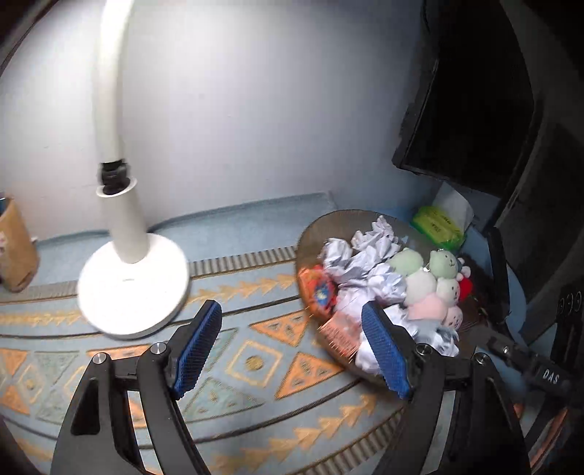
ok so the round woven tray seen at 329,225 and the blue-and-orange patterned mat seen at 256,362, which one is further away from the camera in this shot round woven tray
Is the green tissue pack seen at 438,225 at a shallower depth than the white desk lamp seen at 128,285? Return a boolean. false
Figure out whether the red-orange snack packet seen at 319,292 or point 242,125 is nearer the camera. red-orange snack packet seen at 319,292
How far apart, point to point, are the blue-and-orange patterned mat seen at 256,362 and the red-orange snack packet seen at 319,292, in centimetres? 9.9
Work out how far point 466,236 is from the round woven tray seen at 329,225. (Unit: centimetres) 43.0
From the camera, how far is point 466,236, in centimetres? 45.2
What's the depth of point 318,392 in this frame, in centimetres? 19.5
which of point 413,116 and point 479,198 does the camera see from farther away point 479,198
